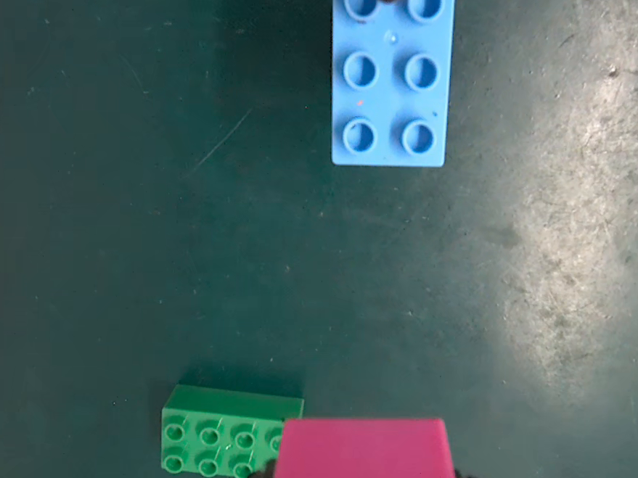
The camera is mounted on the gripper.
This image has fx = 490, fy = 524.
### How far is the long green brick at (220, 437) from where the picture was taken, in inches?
The depth is 9.2 in.

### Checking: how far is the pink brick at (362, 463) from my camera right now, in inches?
It's roughly 3.4 in from the lens.

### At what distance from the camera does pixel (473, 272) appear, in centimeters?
I'd say 21.9 cm.

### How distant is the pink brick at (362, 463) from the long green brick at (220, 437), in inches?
6.4 in

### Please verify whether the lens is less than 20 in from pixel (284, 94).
yes

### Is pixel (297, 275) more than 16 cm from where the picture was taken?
yes

